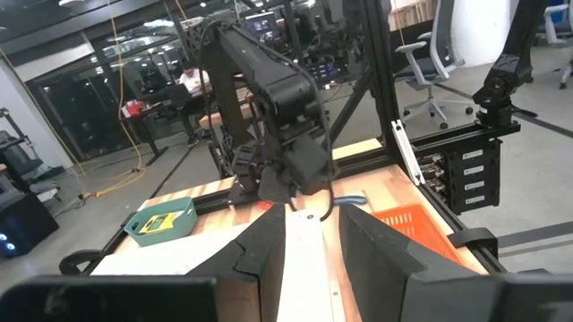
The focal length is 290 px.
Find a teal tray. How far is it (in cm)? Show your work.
Position in the image: (180, 205)
Endpoints: (127, 233), (196, 213)
Size in pixels = sqrt((196 - 127)**2 + (233 - 213)**2) = 72 px
Actual size ~ 16.3 cm
Distance from the camera = focal length * actual size / size in pixels = 290 * 16.3 / 72 = 65.7 cm
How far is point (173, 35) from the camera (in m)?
4.042
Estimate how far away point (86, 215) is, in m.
3.257
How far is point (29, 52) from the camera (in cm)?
400.4
